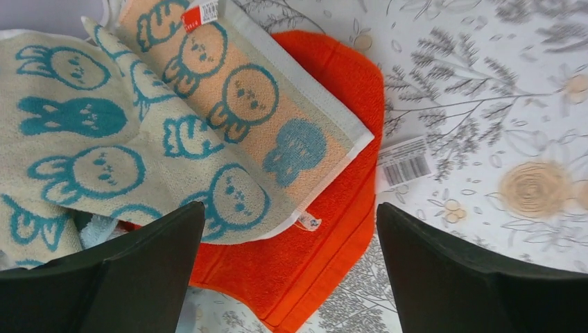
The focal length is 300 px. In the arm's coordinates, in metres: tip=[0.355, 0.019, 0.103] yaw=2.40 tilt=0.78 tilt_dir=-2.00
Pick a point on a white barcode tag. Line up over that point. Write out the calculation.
White barcode tag: at (405, 161)
Where the gripper would land: (325, 179)
Offset right in the picture ≈ 0.059 m
Offset up in the picture ≈ 0.016 m
Picture right, in the arm's axes = (cos(yaw), sin(yaw)) = (cos(2.40), sin(2.40)) = (-0.737, 0.675)
Picture up, in the arm's axes = (-sin(yaw), cos(yaw)) = (-0.675, -0.737)
Move = offset right × picture right + offset up × picture up = 0.059 × (-0.737, 0.675) + 0.016 × (-0.675, -0.737) = (-0.054, 0.028) m
New position = tip + move = (0.355, 0.019) + (-0.054, 0.028) = (0.301, 0.047) m
Length of the move = √((-0.054)² + 0.028²) = 0.061 m
Lined up to begin with (within 0.02 m)? 0.061 ≥ 0.02, so no
